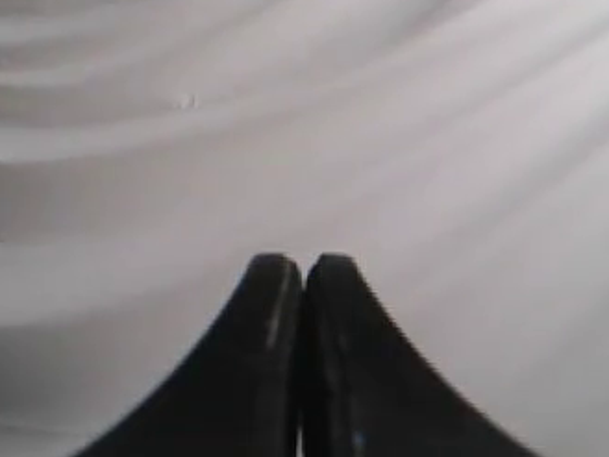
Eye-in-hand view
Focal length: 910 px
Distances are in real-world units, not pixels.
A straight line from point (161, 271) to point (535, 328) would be 42 cm long.
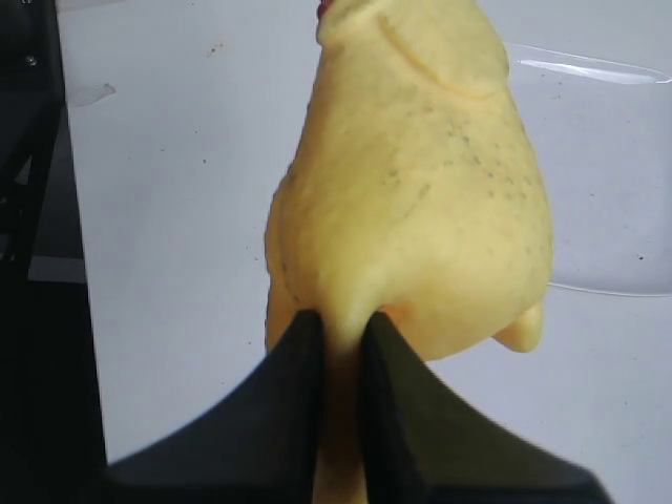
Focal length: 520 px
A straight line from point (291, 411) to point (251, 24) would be 49 cm long.
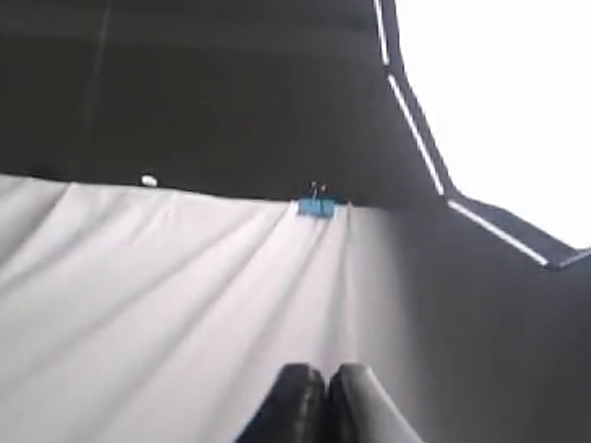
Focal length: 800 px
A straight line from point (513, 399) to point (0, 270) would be 67 cm long.
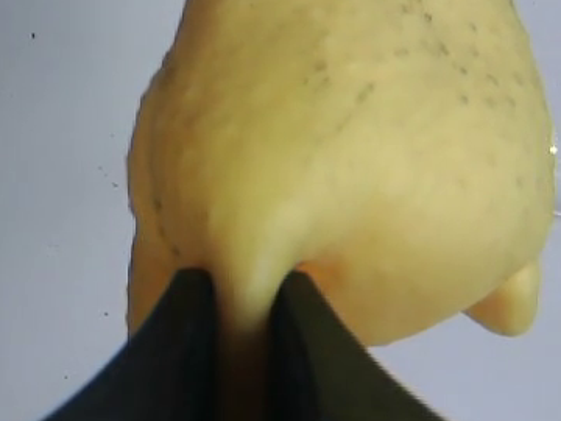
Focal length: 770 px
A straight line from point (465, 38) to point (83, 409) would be 9 cm long.
